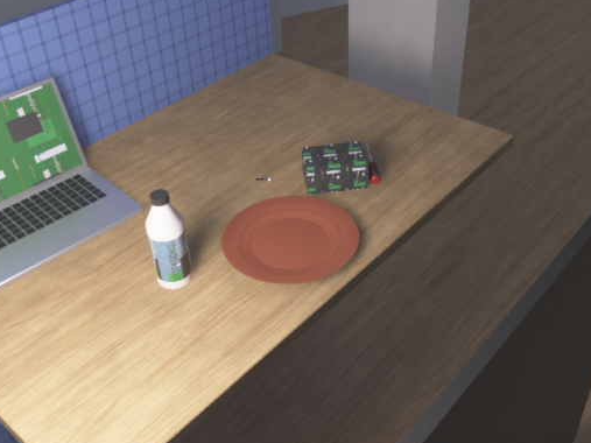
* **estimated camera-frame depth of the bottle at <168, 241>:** 1.1m
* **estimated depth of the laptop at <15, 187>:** 1.4m
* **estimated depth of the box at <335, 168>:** 1.3m
